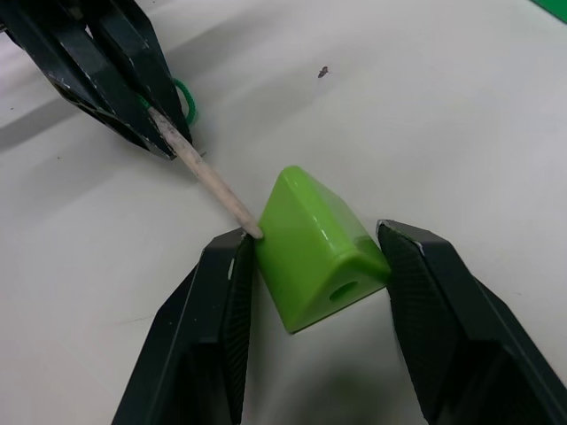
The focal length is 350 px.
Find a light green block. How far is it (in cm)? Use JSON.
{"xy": [314, 249], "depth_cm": 7.5}
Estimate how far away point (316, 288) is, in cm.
7.4
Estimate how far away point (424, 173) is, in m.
0.111
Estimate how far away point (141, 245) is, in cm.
10.8
